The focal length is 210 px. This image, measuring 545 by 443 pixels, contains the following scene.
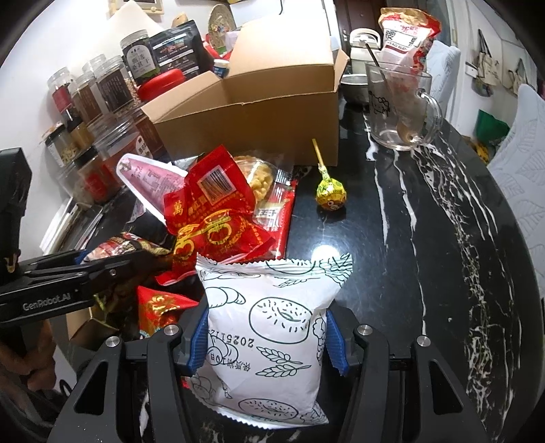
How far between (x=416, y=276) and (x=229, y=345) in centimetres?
13.7

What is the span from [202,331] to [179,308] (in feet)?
0.151

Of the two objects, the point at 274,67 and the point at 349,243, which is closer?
the point at 349,243

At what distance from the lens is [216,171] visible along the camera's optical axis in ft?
0.453

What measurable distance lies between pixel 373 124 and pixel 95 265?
0.326 m

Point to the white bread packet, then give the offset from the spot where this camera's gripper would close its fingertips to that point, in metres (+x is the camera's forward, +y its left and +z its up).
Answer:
(269,327), offset (-0.049, 0.001, -0.003)

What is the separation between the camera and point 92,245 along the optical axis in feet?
0.784

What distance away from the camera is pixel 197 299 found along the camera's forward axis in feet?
0.499

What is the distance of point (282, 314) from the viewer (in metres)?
0.083

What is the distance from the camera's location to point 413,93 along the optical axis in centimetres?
15.0

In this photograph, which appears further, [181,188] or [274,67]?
[274,67]

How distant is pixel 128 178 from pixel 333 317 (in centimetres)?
22.5

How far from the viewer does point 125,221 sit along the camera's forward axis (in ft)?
0.818

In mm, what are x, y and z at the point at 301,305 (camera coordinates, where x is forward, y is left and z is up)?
(87, -15, -32)

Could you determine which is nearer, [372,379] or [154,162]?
[372,379]

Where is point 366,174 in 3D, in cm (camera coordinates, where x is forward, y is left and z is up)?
(20.5, -10.7, 6.3)

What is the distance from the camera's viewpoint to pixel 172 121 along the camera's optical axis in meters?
0.216

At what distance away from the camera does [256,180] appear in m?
0.182
